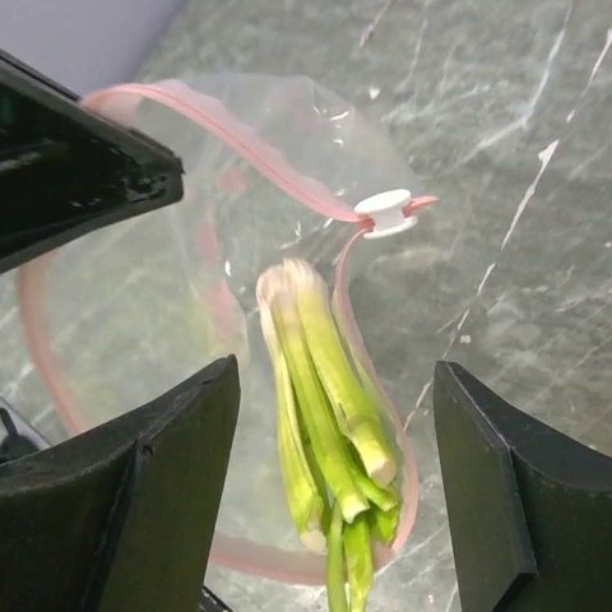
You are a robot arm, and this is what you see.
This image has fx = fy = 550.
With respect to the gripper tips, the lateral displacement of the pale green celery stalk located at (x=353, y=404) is 4 mm to the right.
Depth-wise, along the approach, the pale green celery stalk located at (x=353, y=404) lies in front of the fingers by 22 mm.
